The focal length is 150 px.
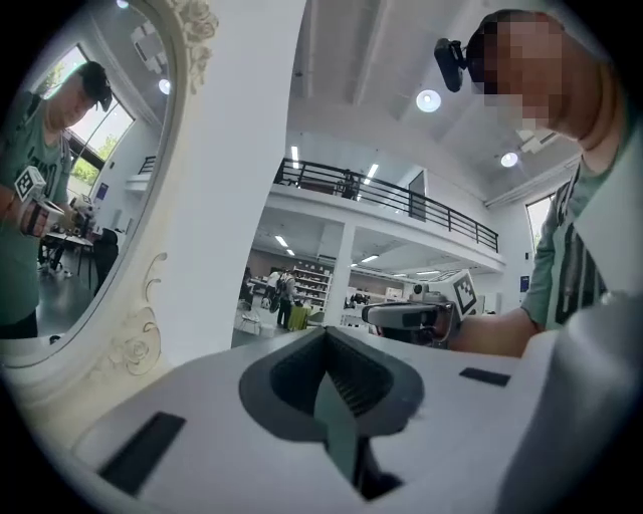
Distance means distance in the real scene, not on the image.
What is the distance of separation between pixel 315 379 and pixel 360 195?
3655 millimetres

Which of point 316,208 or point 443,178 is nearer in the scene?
point 316,208

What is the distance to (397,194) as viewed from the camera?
3.28m

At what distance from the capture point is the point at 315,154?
460.1 cm

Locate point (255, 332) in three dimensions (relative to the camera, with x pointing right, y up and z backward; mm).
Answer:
(-1226, -1428, -2445)

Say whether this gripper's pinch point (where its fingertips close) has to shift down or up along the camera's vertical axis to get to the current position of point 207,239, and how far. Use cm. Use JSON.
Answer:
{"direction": "up", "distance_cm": 10.2}

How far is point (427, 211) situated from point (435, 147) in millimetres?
2326

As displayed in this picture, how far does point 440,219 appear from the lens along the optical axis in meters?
3.27

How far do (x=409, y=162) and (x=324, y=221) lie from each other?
3.29 meters

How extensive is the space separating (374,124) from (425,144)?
1.65m

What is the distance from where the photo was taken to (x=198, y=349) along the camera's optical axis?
416 mm

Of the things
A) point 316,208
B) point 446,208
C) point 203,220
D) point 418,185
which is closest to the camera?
point 203,220

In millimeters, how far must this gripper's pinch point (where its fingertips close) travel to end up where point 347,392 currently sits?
49

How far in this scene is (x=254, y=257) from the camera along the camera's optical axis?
244.52 inches

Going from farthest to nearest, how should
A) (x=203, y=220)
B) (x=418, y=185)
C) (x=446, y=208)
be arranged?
(x=418, y=185), (x=446, y=208), (x=203, y=220)

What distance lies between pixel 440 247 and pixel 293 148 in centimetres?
525.3

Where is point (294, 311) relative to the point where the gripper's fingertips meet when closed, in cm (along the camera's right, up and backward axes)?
(-68.5, -132.0, -335.2)

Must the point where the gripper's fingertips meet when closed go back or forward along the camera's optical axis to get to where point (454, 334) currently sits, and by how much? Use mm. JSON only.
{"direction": "forward", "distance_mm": 61}

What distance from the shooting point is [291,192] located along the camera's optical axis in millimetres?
2763

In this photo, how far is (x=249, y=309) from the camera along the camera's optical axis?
3.99 m

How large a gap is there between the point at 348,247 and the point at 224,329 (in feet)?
7.72

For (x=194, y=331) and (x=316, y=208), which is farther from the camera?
(x=316, y=208)

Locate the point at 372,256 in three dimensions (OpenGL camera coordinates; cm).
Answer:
(150.3, -6.2, -452.0)

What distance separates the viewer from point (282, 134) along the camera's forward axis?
0.81 meters

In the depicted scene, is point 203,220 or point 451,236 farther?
point 451,236

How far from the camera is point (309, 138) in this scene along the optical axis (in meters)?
4.04

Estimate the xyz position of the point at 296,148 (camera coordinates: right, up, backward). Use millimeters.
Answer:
(-888, 3602, -4468)
